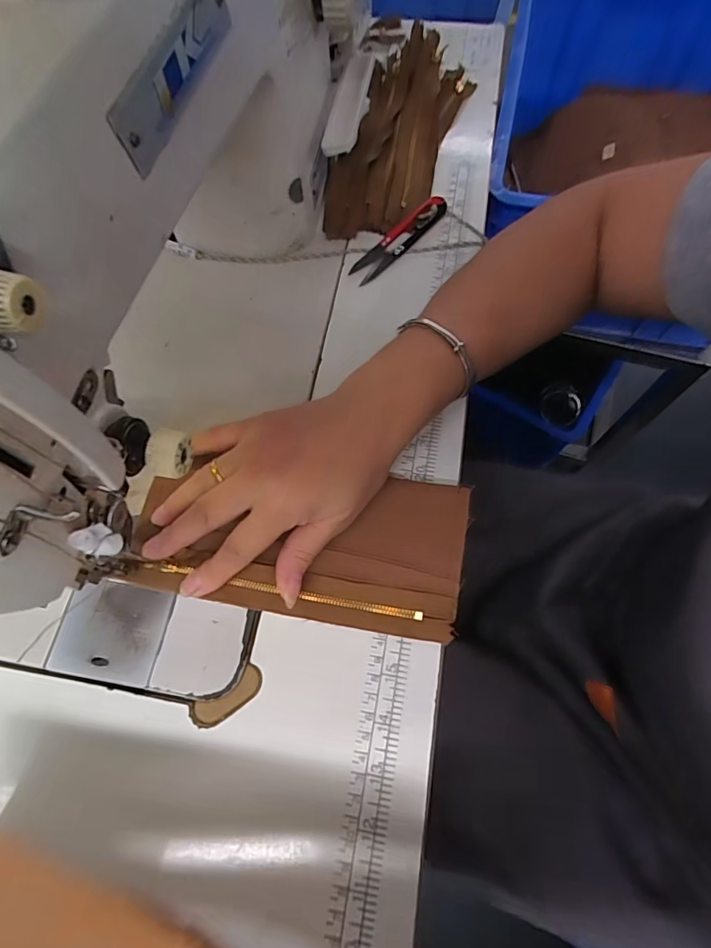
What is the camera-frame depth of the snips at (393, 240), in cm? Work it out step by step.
Opposite edges: (351, 275), (442, 197)
Physical span across the line of sight ≈ 10.0 cm
Apparent span = √((442 - 351)² + (275 - 197)²) = 120 px
Focal length ≈ 480 px
Depth = focal length × physical span / apparent span = 480 × 10.0 / 120 = 40.0 cm
